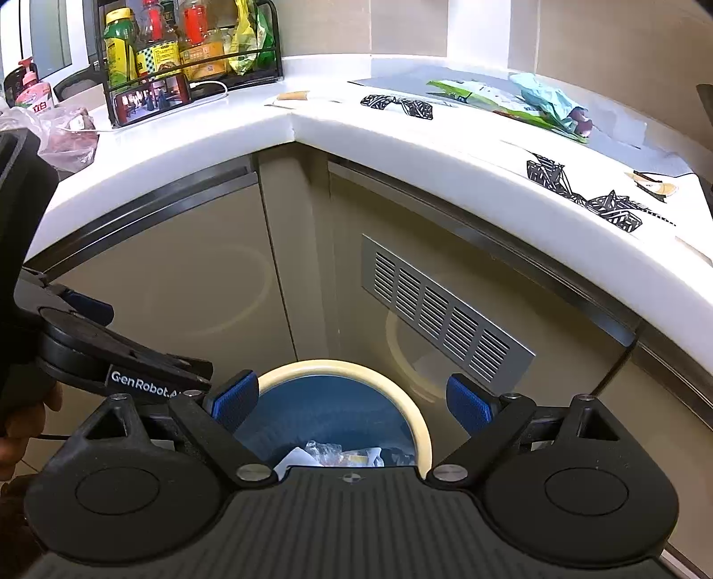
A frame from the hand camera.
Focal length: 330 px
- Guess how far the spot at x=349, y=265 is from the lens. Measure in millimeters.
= 448
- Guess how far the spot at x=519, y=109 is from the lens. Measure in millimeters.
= 330
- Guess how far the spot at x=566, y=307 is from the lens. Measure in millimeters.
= 208
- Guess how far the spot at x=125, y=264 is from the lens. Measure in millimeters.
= 315
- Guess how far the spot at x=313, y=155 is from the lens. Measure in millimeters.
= 389
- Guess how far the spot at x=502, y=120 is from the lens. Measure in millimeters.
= 278
